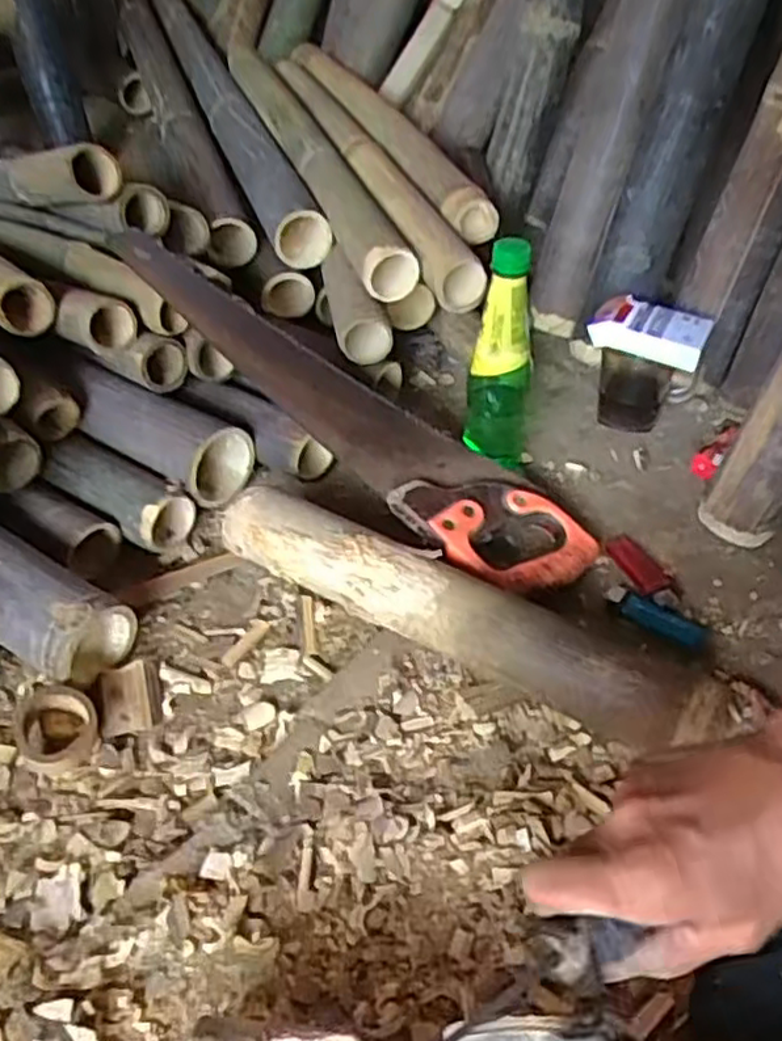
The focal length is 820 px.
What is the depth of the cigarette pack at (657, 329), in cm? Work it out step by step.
Opposite edges: (587, 324), (702, 355)
Physical size ≈ 11.1 cm
Apparent size = √((702 - 587)² + (355 - 324)²) = 119 px
Distance from the camera = focal length × physical size / apparent size = 820 × 11.1 / 119 = 76.5 cm
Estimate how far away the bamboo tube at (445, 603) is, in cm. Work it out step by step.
Opposite edges: (220, 513), (731, 728)
Physical size ≈ 41.6 cm
Apparent size = √((731 - 220)² + (728 - 513)²) = 554 px
Distance from the camera = focal length × physical size / apparent size = 820 × 41.6 / 554 = 61.6 cm
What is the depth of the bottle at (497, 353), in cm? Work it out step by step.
Opposite edges: (513, 236), (491, 459)
Physical size ≈ 19.6 cm
Apparent size = √((513 - 491)² + (459 - 236)²) = 224 px
Distance from the camera = focal length × physical size / apparent size = 820 × 19.6 / 224 = 71.8 cm
